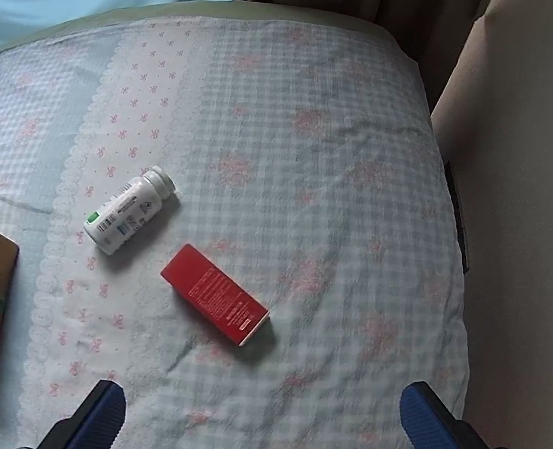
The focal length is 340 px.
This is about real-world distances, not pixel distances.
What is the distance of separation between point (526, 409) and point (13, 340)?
672 mm

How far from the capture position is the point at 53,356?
0.286m

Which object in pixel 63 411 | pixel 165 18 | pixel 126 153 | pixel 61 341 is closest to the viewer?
pixel 63 411

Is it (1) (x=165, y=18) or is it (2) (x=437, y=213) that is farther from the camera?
(1) (x=165, y=18)

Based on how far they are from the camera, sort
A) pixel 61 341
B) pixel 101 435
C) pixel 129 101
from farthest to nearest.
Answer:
pixel 129 101 > pixel 61 341 > pixel 101 435

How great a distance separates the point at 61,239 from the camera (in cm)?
34.3

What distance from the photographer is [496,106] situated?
48.0 centimetres

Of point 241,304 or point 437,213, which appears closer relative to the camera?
point 241,304

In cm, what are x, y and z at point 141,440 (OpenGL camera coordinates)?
(-13.3, -20.6, -25.6)

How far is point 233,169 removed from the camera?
387mm

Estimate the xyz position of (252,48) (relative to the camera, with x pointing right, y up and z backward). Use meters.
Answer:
(-0.033, 0.287, -0.485)

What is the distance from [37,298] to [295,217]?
0.317 m

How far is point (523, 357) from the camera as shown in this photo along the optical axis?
0.348 m

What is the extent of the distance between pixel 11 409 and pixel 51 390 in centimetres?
7.3

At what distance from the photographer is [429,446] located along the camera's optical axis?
0.075 metres

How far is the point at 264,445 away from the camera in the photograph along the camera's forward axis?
10.31 inches

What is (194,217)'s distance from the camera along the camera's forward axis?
0.360 m

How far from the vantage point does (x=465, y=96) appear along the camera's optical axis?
0.581 m

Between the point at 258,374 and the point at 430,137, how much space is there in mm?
412

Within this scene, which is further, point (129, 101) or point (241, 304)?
point (129, 101)

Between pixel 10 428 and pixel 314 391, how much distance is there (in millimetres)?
358

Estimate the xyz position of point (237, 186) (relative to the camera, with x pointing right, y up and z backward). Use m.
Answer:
(-0.044, 0.044, -0.378)

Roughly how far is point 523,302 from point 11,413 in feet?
2.269
